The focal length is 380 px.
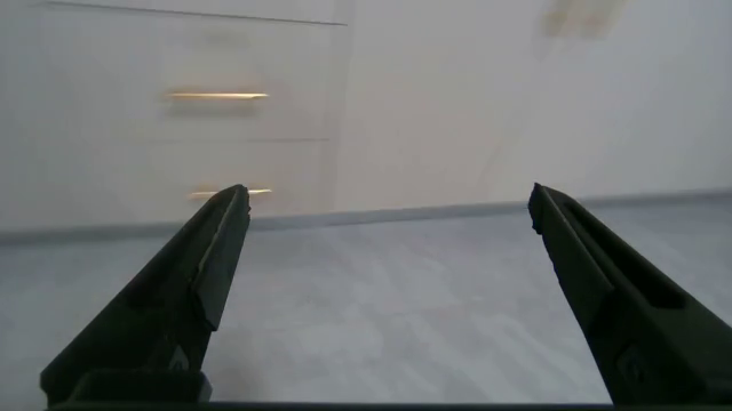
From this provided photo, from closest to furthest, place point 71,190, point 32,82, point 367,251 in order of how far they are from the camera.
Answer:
1. point 32,82
2. point 71,190
3. point 367,251

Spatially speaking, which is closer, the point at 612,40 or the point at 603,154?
the point at 612,40

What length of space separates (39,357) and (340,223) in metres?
0.683

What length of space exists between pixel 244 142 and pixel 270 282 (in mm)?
346

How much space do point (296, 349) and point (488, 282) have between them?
0.517 meters

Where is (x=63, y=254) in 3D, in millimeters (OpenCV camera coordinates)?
(-699, 115, 867)

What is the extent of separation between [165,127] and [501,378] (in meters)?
0.836

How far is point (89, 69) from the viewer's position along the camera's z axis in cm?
56.4

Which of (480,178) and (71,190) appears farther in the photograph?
(480,178)

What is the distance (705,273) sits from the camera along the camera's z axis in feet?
3.659

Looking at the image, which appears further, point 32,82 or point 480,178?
point 480,178

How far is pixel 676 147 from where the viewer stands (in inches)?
43.65

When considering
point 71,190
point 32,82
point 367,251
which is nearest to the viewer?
point 32,82

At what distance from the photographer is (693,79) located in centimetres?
89.5

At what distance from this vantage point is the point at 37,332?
75.0cm

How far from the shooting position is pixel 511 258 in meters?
1.046

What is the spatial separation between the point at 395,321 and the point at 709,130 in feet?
3.506

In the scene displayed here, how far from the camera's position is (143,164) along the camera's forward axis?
71.9 centimetres

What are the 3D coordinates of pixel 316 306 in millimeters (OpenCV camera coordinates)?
(-111, 236, 867)

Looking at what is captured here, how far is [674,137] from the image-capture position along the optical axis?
3.490 ft

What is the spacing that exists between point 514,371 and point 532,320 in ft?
0.521

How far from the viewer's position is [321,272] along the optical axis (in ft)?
3.037

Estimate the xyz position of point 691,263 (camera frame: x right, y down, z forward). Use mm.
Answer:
(992, 177, 1129)
